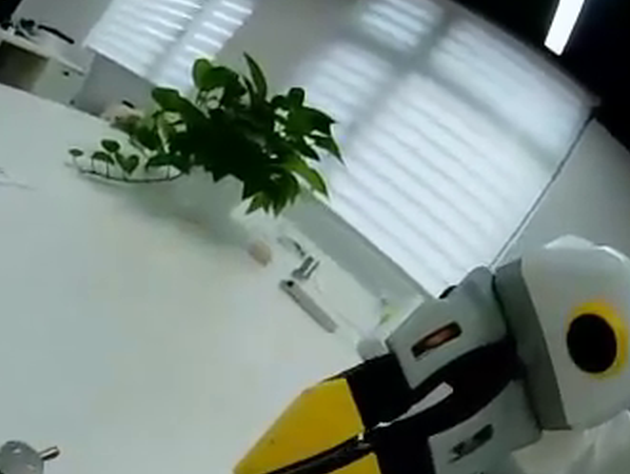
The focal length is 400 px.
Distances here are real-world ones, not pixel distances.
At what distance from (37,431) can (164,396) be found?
0.409 feet

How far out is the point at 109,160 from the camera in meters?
0.606

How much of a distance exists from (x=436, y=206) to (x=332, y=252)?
0.703 metres

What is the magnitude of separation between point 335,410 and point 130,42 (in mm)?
3851

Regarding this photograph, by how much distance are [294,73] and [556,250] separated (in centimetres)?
279.6

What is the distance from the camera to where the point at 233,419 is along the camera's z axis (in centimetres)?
32.7

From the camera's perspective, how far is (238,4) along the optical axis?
9.446ft

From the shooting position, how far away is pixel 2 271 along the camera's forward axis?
263 mm

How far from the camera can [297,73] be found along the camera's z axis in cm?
266.8

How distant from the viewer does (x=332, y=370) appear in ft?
2.071

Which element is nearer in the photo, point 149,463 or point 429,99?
point 149,463

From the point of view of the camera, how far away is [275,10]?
109.74 inches

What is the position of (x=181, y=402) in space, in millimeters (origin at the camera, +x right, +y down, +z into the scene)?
(-108, 136, 299)

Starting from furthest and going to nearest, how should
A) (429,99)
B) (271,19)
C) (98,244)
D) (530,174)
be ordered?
(271,19) → (429,99) → (530,174) → (98,244)

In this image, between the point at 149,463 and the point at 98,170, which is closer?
the point at 149,463

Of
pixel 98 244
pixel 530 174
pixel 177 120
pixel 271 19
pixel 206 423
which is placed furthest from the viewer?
pixel 271 19

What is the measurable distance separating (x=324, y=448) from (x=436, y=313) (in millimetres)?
68

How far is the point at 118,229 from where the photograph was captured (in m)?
0.514

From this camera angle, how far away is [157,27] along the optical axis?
3.047 metres

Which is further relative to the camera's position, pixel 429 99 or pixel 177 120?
pixel 429 99

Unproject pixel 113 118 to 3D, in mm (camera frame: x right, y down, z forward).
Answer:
(-746, -488, 1376)

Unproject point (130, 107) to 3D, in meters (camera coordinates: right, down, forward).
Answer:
(-0.735, -0.573, 1.504)

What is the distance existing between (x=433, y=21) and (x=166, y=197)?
2535mm
